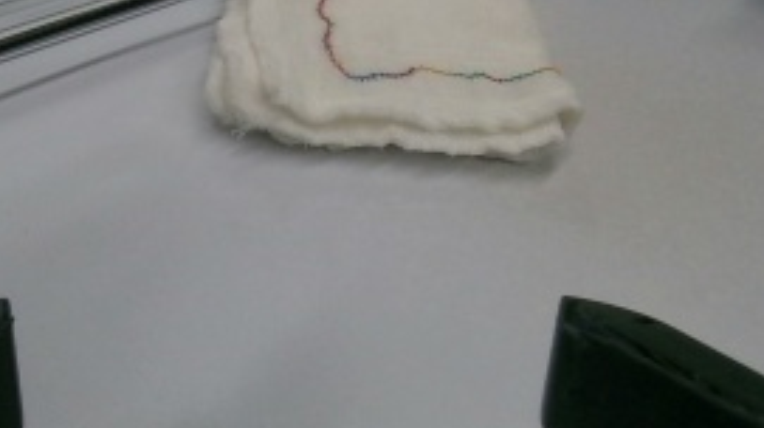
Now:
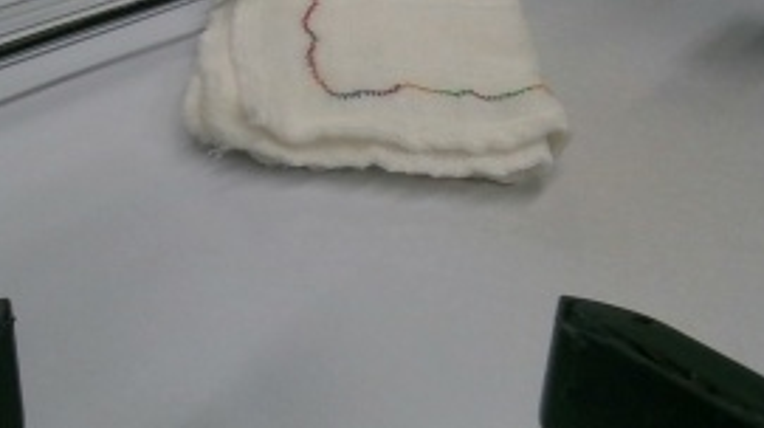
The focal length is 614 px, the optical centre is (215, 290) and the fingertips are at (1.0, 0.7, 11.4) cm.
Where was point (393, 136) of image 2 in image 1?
[410, 115]
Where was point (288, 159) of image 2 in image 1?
[309, 138]
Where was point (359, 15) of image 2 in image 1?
[372, 2]
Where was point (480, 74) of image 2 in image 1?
[491, 58]
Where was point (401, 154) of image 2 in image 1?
[418, 132]
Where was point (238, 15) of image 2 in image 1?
[254, 2]
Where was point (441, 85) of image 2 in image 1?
[454, 68]
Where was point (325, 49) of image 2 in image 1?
[341, 34]
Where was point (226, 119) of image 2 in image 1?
[249, 100]
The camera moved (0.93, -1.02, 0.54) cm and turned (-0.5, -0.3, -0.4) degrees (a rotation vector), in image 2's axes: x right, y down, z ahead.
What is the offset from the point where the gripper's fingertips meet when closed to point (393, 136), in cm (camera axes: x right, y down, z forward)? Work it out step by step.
Same point in image 1: (410, 115)
Lens distortion: small
Without the rotation = (410, 115) rotated by (0.5, 0.3, 0.4) degrees = (415, 110)
Disparity in y = 110 − 136 = -26 px
Pixels from centre = 110 − 290 = -180 px
Depth = (focal length × move down − pixels from centre × move ahead) ÷ disparity = (614 × (-1.02) − (-180) × 0.54) ÷ (-26) = (-626.28 − (-97.2)) ÷ (-26) = -529.08 ÷ (-26) = 20.3 cm
Right of the camera = (x − centre x) × depth ÷ focal length = (393 − 215) × 20.3 ÷ 614 = 5.9 cm
Down from the camera = (y − centre y) × depth ÷ focal length = (136 − 290) × 20.3 ÷ 614 = -5.1 cm
Offset = (right, down, depth) − fingertips = (5.9, -5.1, 20.3) − (1.0, 0.7, 11.4) = (4.9, -5.8, 8.9) cm
Between the fingers? no
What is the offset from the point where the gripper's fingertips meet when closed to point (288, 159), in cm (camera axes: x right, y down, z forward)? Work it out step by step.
Same point in image 1: (309, 138)
Lens distortion: small
Without the rotation = (309, 138) rotated by (0.5, 0.3, 0.4) degrees = (314, 133)
Disparity in x = 314 − 288 = 26 px
Pixels from centre = 314 − 215 = 99 px
Depth = (focal length × move right − pixels from centre × move ahead) ÷ disparity = (614 × 0.93 − 99 × 0.54) ÷ 26 = (571.02 − 53.46) ÷ 26 = 517.56 ÷ 26 = 19.9 cm
Right of the camera = (x − centre x) × depth ÷ focal length = (288 − 215) × 19.9 ÷ 614 = 2.4 cm
Down from the camera = (y − centre y) × depth ÷ focal length = (159 − 290) × 19.9 ÷ 614 = -4.2 cm
Offset = (right, down, depth) − fingertips = (2.4, -4.2, 19.9) − (1.0, 0.7, 11.4) = (1.4, -4.9, 8.5) cm
Between the fingers? no
